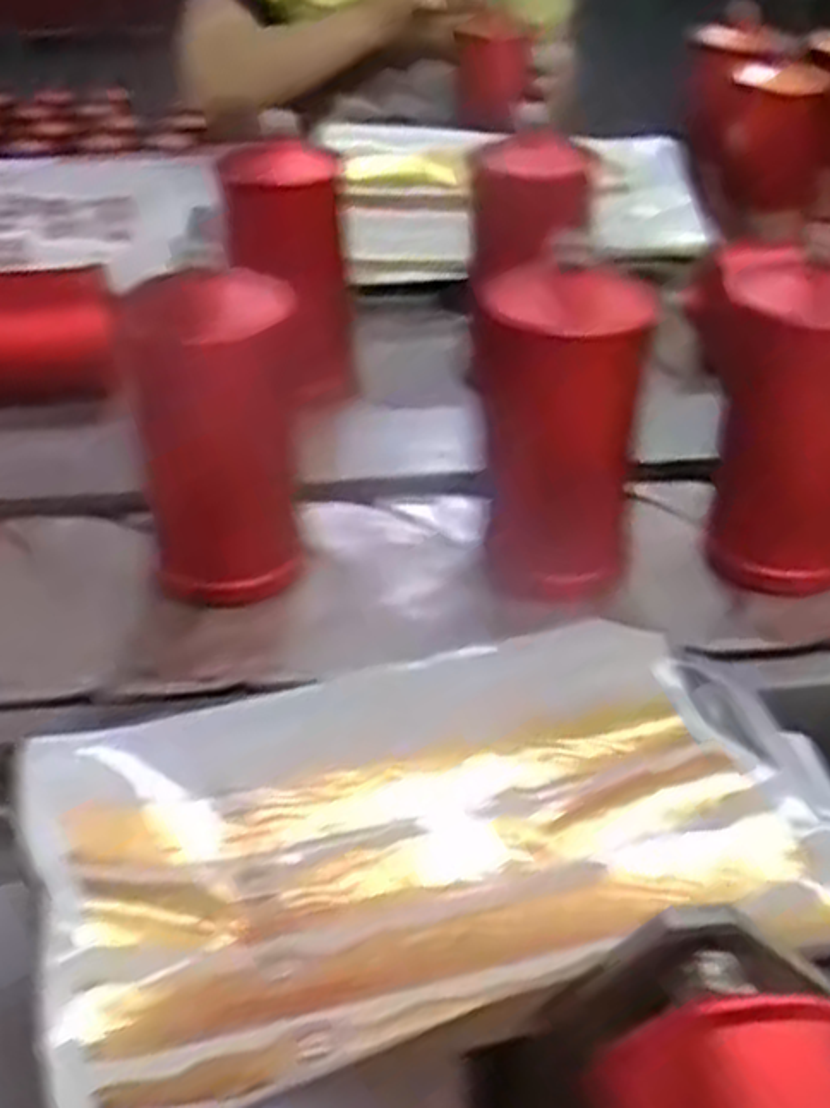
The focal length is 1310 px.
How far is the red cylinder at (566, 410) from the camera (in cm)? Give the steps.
Opposite edges: (560, 258), (560, 602)
Physical size ≈ 18.1 cm
Size in the image = 602 − 258 = 344 px
Depth = focal length × physical size ÷ size in the image = 1310 × 18.1 ÷ 344 = 68.9 cm
